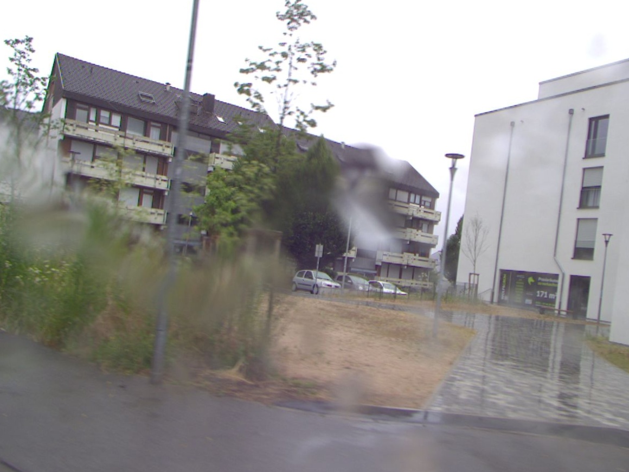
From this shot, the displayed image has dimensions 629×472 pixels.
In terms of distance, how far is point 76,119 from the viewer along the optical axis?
4212 centimetres

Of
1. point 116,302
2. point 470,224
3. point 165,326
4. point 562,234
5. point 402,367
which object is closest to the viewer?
point 165,326

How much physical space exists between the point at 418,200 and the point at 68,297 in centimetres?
5824

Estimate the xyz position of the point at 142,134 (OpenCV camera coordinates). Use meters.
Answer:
(-14.16, -7.95, 45.07)

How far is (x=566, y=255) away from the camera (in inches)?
1263

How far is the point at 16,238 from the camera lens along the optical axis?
769cm

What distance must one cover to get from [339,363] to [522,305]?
97.7ft

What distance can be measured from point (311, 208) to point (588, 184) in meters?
20.7

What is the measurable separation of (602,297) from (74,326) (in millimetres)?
27059

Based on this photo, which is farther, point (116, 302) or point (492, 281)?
point (492, 281)

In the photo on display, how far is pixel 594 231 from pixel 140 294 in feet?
101

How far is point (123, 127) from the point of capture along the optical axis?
4416 cm

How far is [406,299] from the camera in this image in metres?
30.5

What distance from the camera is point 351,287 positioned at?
28894mm

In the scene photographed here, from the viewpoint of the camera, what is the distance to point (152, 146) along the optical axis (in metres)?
44.3

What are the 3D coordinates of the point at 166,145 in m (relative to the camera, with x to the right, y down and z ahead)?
(-12.14, -7.14, 45.01)

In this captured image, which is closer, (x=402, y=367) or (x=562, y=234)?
(x=402, y=367)

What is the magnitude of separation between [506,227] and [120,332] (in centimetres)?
3425

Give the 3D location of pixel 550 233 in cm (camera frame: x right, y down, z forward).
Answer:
(1488, -13, 3335)

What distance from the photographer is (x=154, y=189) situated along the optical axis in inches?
1766

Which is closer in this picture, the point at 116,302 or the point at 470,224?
the point at 116,302

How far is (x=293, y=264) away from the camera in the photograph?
5312 cm

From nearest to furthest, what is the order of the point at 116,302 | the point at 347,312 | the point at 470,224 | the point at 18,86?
the point at 116,302 → the point at 18,86 → the point at 347,312 → the point at 470,224
